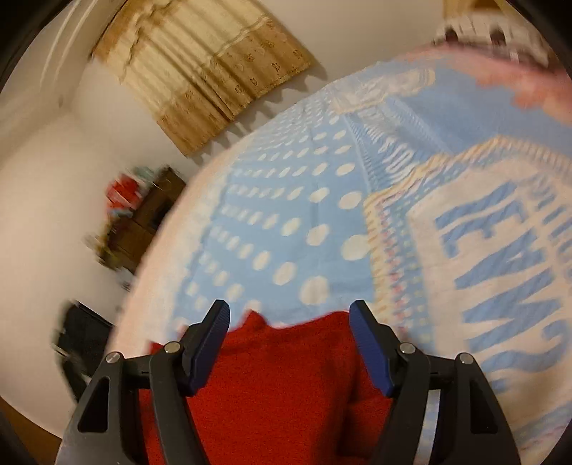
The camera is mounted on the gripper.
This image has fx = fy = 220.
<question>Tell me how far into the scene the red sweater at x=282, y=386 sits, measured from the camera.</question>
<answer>approx. 16 centimetres</answer>
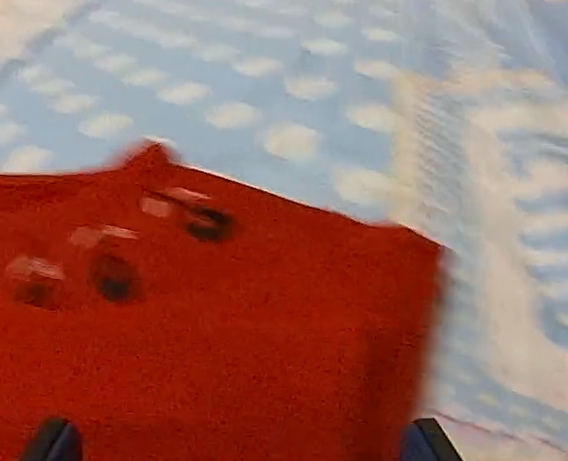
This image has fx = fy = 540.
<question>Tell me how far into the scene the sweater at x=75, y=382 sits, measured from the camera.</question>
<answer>approx. 18 centimetres</answer>
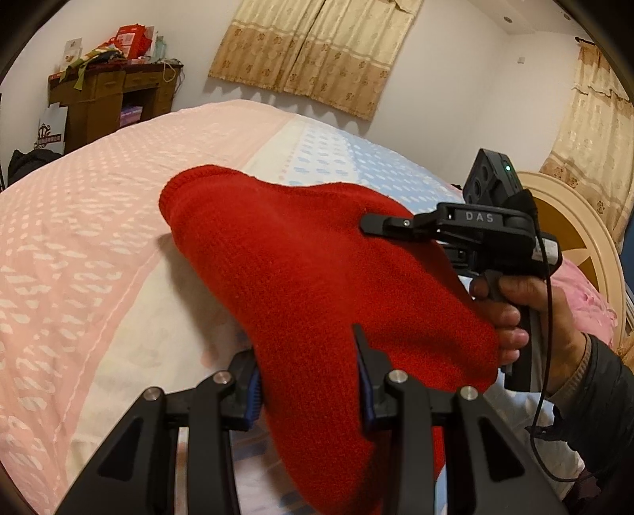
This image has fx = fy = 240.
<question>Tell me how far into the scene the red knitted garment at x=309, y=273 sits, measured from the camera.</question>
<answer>approx. 10 centimetres</answer>
